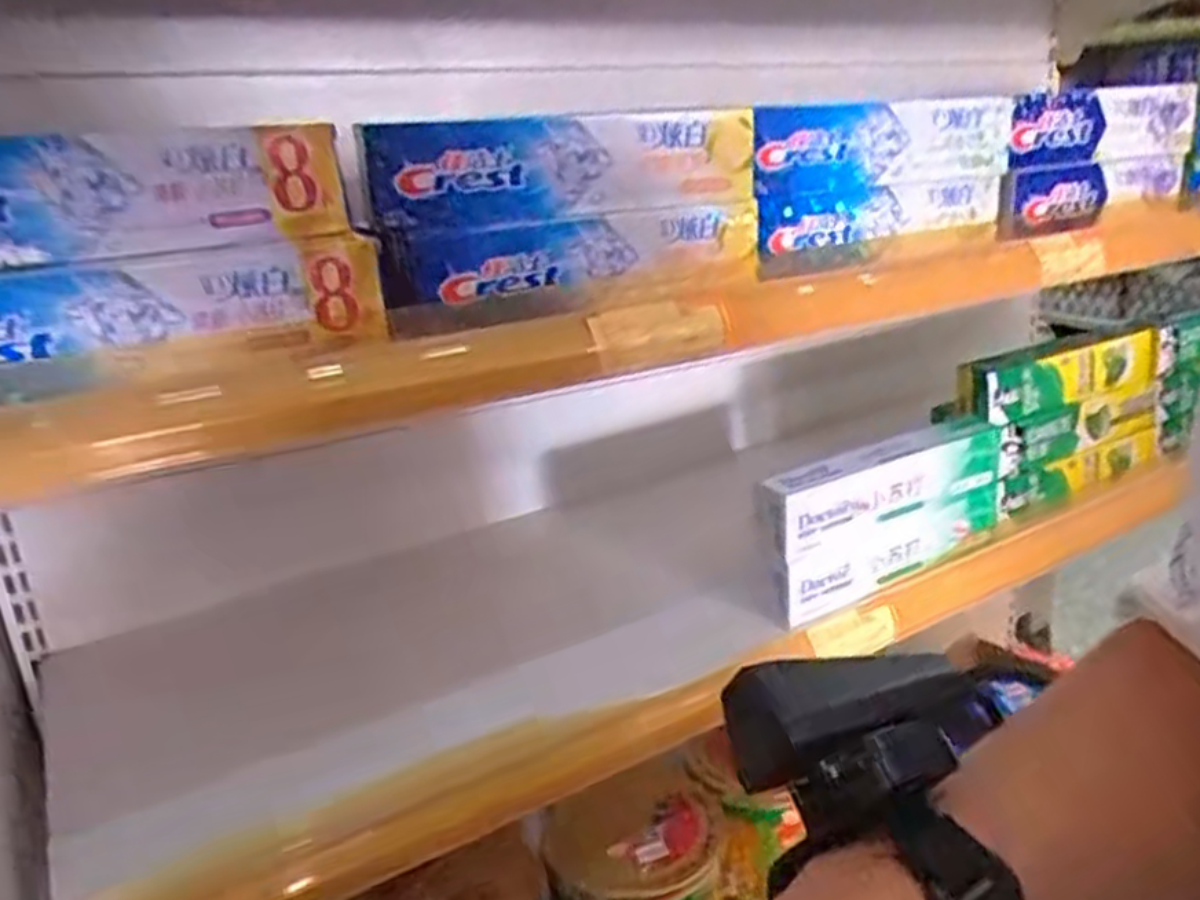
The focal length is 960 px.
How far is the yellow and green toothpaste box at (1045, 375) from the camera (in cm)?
88.7
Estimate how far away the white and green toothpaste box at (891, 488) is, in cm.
77.9
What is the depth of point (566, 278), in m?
0.55
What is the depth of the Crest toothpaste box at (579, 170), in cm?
56.5
